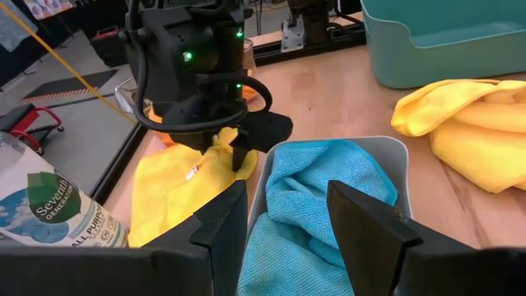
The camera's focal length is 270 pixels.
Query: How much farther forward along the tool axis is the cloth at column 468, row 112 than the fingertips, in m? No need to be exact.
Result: about 0.20 metres
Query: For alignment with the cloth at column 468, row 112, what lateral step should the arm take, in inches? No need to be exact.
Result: right 9 inches
